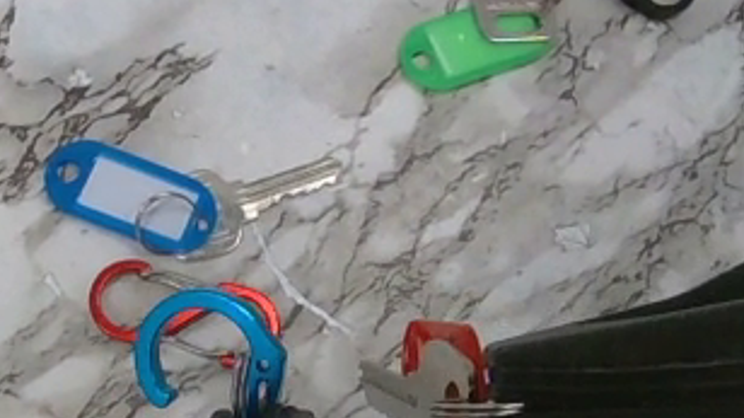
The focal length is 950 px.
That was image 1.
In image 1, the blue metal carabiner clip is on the left.
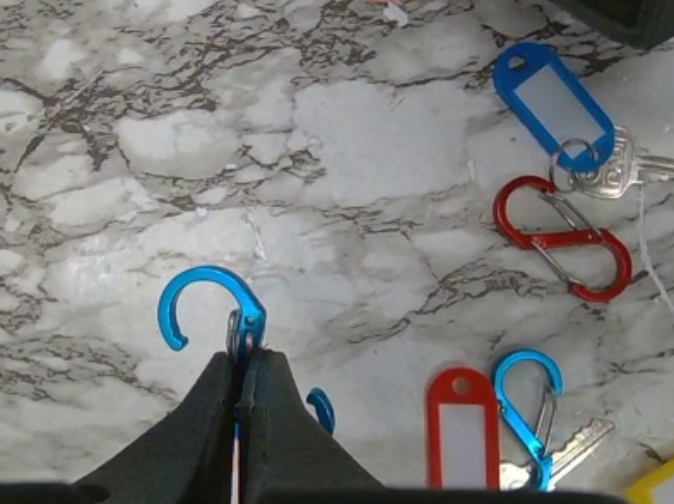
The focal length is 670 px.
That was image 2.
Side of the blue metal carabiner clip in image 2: right.
